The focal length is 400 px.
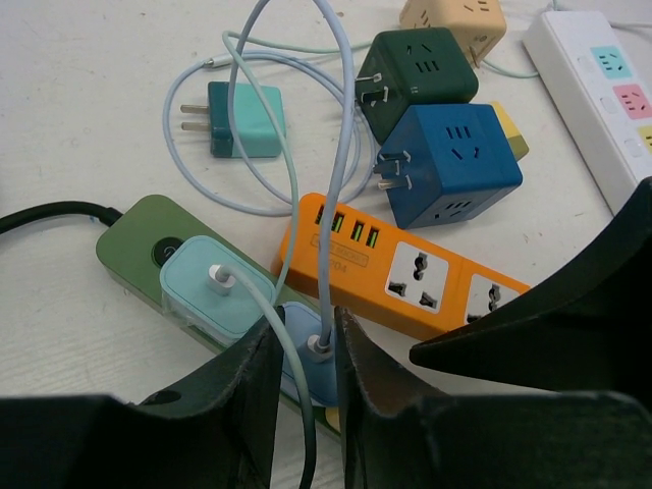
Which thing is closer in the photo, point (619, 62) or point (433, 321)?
point (433, 321)

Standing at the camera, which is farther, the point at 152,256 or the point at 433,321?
the point at 433,321

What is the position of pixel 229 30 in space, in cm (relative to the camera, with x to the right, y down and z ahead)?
(-7.4, -15.7, 28.4)

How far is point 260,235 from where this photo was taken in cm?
24.0

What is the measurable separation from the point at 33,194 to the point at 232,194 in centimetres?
10.6

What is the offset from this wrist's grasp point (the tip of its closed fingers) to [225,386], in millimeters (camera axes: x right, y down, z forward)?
(-13, 3, -70)

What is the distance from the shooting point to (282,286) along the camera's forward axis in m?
0.201

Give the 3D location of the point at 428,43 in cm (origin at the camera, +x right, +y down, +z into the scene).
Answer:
(6.2, -13.3, 25.6)

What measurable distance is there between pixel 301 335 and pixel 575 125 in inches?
12.77

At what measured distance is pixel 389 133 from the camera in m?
0.271

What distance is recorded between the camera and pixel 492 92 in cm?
34.2

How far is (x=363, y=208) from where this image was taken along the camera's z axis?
0.874ft

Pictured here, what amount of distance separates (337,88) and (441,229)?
0.130m

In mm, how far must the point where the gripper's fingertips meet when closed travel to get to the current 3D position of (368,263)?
78

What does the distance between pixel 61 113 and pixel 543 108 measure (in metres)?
0.373

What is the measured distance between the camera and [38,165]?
0.718 ft

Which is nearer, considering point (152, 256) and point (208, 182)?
point (152, 256)

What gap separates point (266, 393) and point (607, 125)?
357 mm

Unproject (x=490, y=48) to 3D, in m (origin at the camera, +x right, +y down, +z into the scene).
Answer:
(0.122, -0.154, 0.304)

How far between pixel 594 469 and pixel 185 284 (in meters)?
0.139

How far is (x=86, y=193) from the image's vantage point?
8.70 inches

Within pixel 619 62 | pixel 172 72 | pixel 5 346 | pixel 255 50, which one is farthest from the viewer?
pixel 619 62

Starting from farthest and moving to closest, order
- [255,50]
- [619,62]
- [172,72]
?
[619,62] > [255,50] > [172,72]

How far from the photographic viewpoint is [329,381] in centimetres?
14.9

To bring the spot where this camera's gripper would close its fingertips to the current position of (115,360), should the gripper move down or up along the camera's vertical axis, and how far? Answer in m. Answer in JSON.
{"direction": "down", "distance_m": 0.032}

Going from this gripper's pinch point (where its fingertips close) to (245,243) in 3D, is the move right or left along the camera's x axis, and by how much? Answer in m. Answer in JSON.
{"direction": "left", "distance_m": 0.044}

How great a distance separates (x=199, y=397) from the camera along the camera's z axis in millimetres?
71
